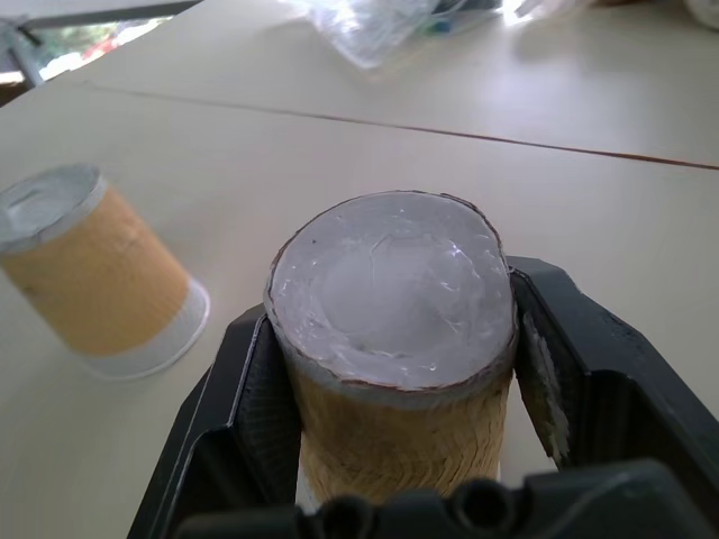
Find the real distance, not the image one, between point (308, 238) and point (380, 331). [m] approx 0.029 m
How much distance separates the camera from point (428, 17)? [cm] It's about 41.9 cm away.
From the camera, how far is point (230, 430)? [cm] That's 6.1 cm.
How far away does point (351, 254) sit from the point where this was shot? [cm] It's about 9.3 cm away.
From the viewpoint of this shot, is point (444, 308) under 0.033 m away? no
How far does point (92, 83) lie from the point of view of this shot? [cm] Approximately 50.9 cm.
